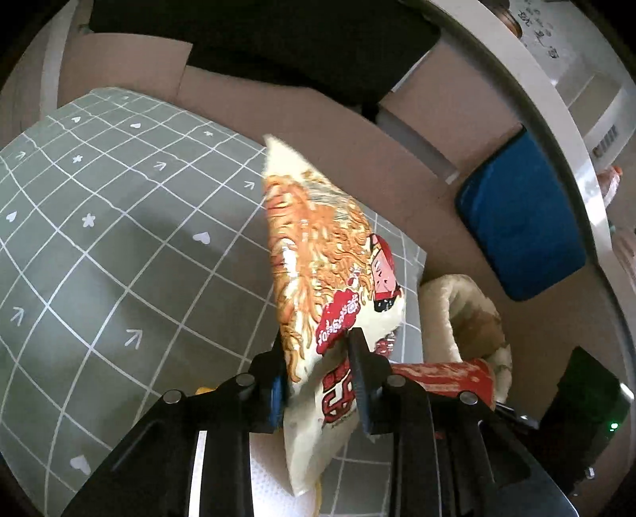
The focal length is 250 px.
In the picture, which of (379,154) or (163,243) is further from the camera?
(379,154)

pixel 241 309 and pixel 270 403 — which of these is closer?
pixel 270 403

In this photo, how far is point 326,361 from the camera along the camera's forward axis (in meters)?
0.107

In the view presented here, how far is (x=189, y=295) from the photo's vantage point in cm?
15.9

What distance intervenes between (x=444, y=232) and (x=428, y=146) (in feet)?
0.476

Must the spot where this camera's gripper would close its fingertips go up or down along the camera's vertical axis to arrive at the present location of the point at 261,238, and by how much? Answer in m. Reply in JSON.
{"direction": "up", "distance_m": 0.062}

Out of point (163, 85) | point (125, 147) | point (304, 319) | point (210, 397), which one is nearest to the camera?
point (210, 397)

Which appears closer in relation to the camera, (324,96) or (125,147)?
(125,147)

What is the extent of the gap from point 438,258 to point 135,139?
0.490 metres

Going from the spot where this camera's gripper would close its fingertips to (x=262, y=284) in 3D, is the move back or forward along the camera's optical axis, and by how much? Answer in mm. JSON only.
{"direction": "forward", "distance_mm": 68}

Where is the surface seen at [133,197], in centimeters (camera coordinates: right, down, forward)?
(-16.8, -6.4, 16.8)

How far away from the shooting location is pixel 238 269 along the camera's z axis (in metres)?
0.193

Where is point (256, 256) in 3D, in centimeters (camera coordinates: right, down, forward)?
(-5.5, -1.1, 20.9)

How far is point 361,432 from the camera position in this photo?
0.165 metres

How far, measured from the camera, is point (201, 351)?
144 millimetres

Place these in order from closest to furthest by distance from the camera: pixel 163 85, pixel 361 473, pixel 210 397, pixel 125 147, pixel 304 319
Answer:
pixel 210 397 < pixel 304 319 < pixel 361 473 < pixel 125 147 < pixel 163 85

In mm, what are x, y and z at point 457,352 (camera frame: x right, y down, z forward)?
(164, 100, 246)

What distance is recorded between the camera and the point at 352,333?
116 millimetres

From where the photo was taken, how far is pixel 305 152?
308mm

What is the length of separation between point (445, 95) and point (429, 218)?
18.9 centimetres

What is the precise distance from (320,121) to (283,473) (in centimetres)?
36.0

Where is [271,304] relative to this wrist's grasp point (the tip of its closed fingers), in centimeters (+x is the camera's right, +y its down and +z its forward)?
(-3.8, -0.6, 6.3)

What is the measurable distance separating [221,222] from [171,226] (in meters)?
0.047

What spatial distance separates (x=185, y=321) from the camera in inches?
5.83

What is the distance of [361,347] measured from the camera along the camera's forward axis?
0.103 metres

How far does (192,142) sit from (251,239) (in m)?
0.163

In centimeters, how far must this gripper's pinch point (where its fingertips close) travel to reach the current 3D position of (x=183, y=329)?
9.3
